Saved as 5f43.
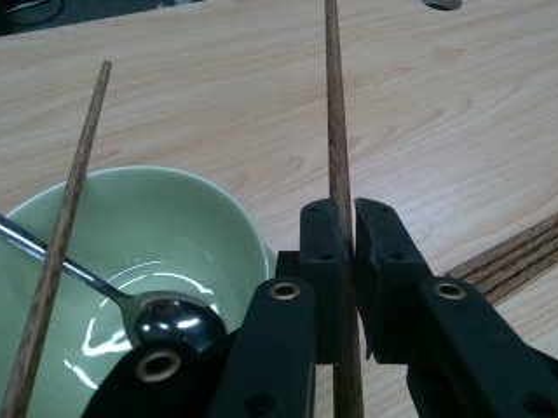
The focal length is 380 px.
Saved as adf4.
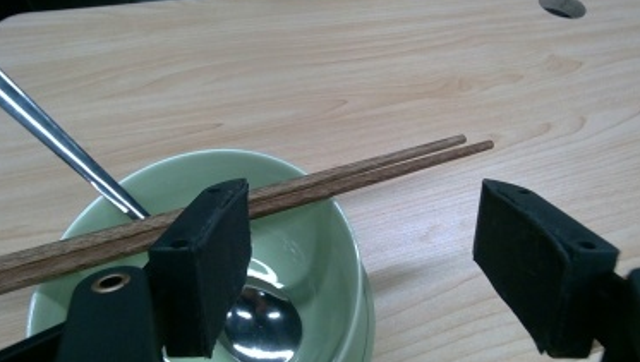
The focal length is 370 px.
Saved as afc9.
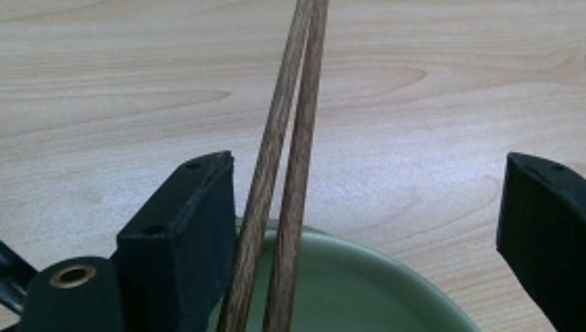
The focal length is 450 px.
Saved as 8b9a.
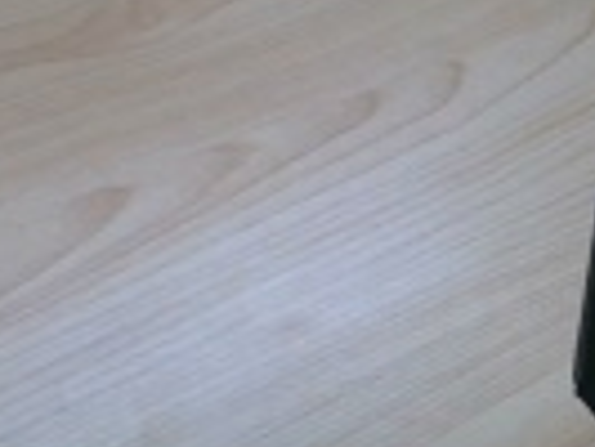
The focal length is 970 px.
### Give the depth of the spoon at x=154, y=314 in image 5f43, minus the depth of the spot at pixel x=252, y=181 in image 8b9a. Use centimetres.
-8.6

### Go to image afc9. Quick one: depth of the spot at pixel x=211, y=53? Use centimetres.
21.3

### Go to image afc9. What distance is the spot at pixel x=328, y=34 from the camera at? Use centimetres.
22.7

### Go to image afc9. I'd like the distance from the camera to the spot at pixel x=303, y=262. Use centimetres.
9.6

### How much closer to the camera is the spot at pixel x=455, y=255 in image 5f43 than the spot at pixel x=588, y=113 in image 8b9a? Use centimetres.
7.3

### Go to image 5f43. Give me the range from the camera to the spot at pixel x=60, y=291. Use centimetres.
19.1

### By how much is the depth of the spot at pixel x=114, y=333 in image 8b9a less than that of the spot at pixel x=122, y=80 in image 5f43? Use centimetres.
9.8

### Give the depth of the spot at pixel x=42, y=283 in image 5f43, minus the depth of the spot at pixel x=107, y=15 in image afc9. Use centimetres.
-8.4

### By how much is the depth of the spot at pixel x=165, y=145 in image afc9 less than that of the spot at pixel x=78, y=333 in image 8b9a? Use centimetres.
3.2

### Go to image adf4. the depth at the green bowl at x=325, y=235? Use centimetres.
17.0

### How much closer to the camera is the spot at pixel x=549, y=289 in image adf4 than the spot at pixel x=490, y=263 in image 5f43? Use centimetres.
15.4

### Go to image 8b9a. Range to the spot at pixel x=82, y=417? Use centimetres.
21.3

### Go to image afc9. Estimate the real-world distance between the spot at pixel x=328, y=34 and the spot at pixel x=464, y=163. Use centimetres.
9.2

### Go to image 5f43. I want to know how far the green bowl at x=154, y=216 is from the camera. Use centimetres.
19.5

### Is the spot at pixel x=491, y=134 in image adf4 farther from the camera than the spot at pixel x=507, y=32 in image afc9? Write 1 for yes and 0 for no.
1

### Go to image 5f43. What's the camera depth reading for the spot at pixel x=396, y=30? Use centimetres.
37.8

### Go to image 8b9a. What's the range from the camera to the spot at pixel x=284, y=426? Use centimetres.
22.3

